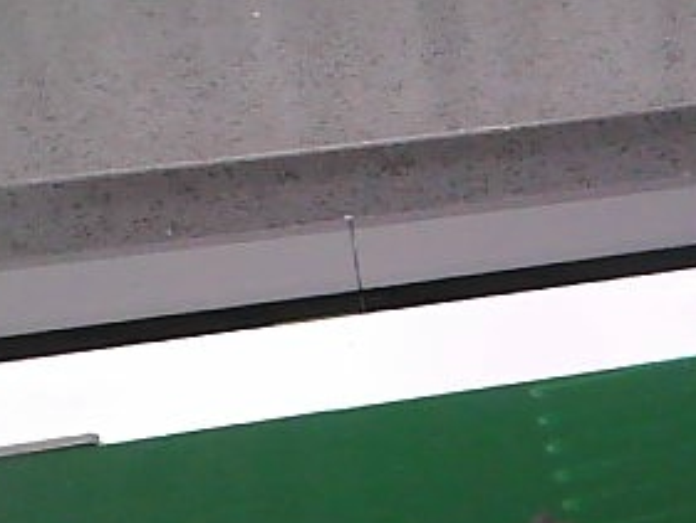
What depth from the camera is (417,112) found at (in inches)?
23.53

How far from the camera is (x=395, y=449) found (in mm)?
426

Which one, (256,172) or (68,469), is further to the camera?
(256,172)

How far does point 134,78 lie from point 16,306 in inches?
5.39

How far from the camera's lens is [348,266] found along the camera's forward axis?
24.55 inches

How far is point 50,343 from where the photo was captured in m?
0.639

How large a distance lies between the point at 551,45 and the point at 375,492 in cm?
32.4

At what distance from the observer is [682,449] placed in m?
0.403

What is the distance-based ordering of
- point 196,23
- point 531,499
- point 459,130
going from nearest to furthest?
point 531,499 < point 459,130 < point 196,23

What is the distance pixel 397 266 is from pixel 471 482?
0.232 meters

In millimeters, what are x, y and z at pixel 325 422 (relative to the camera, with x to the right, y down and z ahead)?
(-8, 59, 445)

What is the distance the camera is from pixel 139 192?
1.920 ft

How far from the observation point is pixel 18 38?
29.24 inches

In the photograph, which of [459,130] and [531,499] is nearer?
[531,499]

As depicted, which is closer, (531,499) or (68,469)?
(531,499)

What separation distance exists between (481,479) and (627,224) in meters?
0.249

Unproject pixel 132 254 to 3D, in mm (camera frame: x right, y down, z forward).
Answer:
(-102, -3, 606)

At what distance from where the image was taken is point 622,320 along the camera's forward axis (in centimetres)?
59.0

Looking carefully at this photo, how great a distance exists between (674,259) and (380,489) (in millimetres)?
281

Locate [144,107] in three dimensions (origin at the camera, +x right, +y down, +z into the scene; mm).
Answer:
(-100, -76, 637)

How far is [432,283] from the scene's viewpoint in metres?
0.633

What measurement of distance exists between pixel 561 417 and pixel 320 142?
0.687 ft

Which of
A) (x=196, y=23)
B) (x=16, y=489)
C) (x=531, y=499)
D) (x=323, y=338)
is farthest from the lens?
(x=196, y=23)
